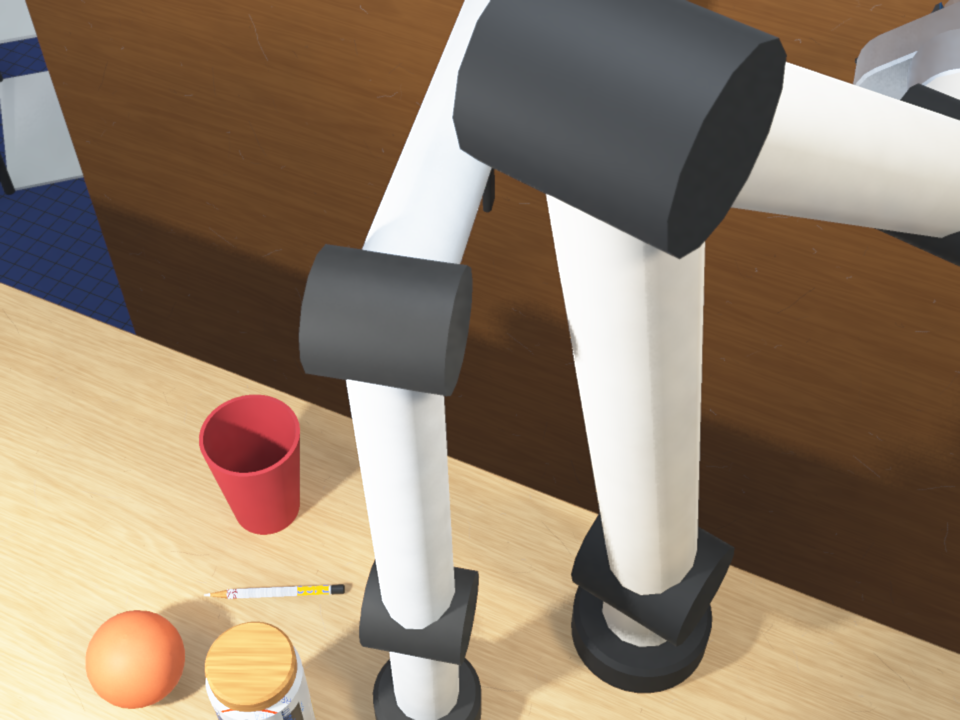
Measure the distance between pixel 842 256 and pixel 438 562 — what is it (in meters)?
0.57

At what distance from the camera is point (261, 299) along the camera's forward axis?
5.083 ft

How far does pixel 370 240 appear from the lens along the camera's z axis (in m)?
0.55

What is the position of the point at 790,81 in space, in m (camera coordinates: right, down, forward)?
(0.112, -0.101, 0.454)

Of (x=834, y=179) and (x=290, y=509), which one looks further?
(x=290, y=509)

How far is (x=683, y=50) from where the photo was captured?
37.4cm

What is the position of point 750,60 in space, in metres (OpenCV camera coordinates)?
(0.081, -0.090, 0.376)

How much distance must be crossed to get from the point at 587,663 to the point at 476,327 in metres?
0.57

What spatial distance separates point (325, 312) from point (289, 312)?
1.05 m

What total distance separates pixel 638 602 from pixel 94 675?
367 mm

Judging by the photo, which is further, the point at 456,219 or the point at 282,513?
the point at 282,513

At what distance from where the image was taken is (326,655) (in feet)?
2.98

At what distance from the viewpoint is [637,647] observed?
0.87m

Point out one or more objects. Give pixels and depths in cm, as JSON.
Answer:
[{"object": "jar", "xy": [257, 675], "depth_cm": 77.6}, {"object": "ball", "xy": [135, 659], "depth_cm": 83.9}]

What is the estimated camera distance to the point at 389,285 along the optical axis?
0.51 metres

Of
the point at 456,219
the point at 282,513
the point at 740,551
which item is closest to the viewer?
the point at 456,219

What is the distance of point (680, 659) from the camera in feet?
2.85

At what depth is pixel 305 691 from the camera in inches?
31.99
